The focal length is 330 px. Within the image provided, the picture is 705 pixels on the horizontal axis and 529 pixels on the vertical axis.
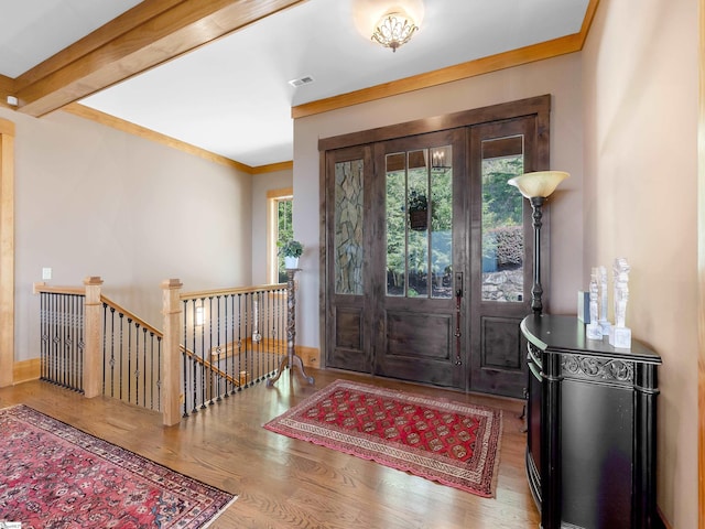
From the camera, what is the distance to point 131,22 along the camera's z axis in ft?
8.19

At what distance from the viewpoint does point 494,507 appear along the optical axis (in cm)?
170

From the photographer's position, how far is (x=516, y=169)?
3055 millimetres

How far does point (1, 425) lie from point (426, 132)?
437cm

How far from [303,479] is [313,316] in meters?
2.23

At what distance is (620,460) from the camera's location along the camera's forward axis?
4.38 ft

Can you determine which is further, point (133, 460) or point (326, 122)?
point (326, 122)

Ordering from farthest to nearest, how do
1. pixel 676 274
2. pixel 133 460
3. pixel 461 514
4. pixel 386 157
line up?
pixel 386 157 → pixel 133 460 → pixel 461 514 → pixel 676 274

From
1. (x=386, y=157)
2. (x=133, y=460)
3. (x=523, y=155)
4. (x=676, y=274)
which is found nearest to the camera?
(x=676, y=274)

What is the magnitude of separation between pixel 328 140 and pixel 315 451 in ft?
10.4

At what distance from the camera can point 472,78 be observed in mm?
3213

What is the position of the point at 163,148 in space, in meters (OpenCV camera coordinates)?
(-2.77, -1.71, 4.90)

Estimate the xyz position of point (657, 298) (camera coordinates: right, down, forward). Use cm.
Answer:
(130, 14, 142)

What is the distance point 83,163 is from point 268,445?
3930mm

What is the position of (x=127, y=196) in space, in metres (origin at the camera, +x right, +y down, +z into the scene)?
(-2.99, -0.90, 4.43)

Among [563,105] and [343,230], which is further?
[343,230]

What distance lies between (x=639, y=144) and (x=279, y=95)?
11.0 feet

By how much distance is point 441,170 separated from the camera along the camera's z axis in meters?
3.34

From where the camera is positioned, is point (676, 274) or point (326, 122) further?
point (326, 122)

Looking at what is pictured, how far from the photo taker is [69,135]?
3.83 meters

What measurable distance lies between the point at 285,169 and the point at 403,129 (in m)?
3.33

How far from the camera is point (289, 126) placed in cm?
461

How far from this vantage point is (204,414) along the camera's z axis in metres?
2.72
